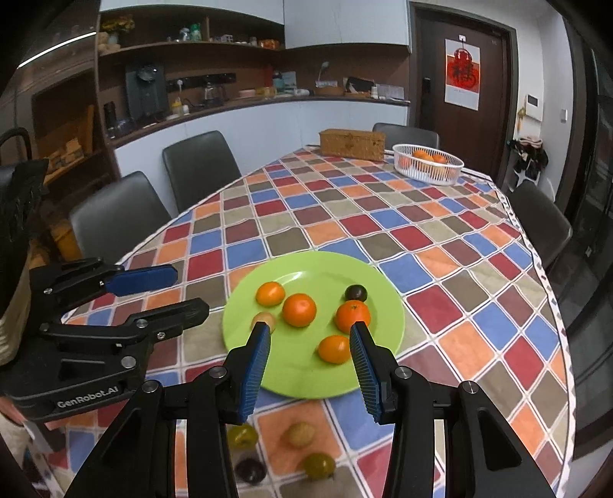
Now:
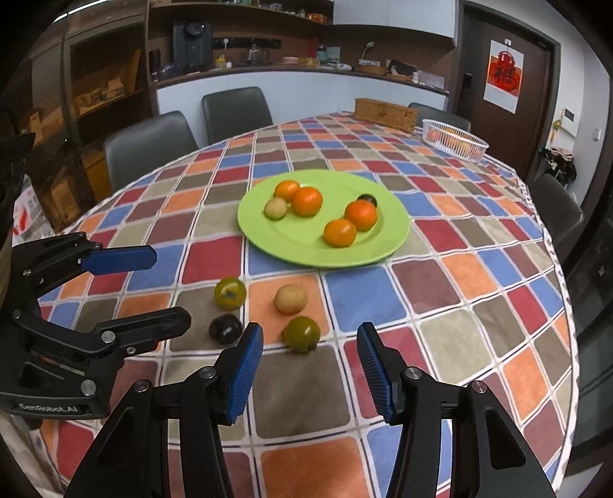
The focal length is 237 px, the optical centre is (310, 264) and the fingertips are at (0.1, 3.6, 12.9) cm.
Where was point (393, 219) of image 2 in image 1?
[386, 309]
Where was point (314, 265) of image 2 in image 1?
[318, 399]
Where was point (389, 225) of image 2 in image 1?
[383, 318]
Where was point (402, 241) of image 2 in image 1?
[400, 339]
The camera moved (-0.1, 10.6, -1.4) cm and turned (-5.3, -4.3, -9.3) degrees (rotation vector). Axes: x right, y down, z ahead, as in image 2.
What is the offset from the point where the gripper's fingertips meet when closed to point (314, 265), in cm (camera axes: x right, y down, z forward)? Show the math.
In image 1: (318, 399)
Lens distortion: too large to triangulate
Depth by eye ≈ 22.1 cm
Right of the camera = (x − centre x) × depth / focal length = (314 − 310) × 22.1 / 237 = 0.4 cm
Down from the camera = (y − centre y) × depth / focal length = (265 − 264) × 22.1 / 237 = 0.1 cm
From the fingertips = (right, down, depth) − fingertips = (0.4, 0.1, 22.1) − (0.1, 3.6, 12.9) = (0.3, -3.5, 9.2) cm
If I closed now, would that point be between the fingertips? no
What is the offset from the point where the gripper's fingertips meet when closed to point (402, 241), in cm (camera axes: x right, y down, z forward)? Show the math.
In image 1: (400, 339)
Lens distortion: too large to triangulate
Depth by eye ≈ 24.9 cm
Right of the camera ≈ 10.3 cm
Down from the camera ≈ -2.6 cm
From the fingertips = (right, down, depth) − fingertips = (10.3, -2.6, 24.9) − (0.1, 3.6, 12.9) = (10.2, -6.2, 12.0) cm
If I closed now, would that point be between the fingertips? no
